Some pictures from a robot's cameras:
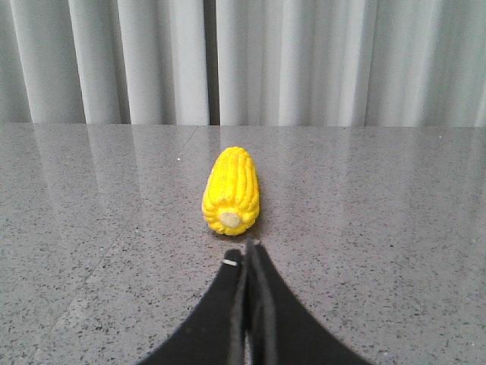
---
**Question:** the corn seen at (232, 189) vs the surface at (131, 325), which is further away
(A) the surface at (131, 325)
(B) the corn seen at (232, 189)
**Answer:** (B)

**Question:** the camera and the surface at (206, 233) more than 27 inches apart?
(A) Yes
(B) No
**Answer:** (B)

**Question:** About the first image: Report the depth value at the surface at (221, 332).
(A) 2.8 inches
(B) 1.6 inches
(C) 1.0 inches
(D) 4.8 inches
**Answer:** (A)

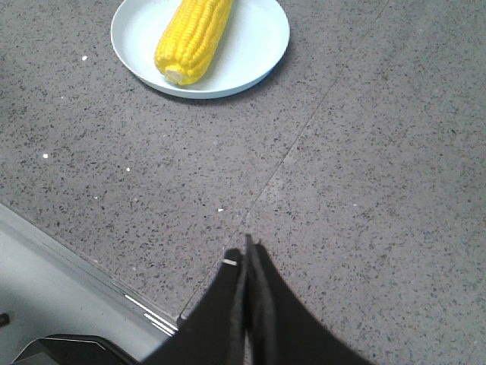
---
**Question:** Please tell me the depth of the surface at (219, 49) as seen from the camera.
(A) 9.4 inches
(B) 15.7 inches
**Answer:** (B)

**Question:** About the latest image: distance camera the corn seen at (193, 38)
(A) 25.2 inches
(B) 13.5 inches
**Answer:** (B)

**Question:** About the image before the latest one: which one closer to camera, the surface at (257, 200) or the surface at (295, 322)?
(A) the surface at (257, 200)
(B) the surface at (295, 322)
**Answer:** (B)

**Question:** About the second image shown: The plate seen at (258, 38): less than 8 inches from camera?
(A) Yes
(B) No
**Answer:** (B)

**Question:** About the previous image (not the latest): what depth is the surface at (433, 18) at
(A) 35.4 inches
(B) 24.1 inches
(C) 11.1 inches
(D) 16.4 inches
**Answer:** (B)

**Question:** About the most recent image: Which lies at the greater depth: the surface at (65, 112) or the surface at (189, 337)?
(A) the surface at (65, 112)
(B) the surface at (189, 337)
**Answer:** (A)

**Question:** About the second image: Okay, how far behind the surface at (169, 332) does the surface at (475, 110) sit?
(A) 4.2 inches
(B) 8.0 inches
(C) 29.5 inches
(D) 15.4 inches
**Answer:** (A)

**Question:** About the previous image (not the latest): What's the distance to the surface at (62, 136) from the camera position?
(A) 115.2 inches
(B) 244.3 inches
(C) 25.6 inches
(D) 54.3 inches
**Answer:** (C)

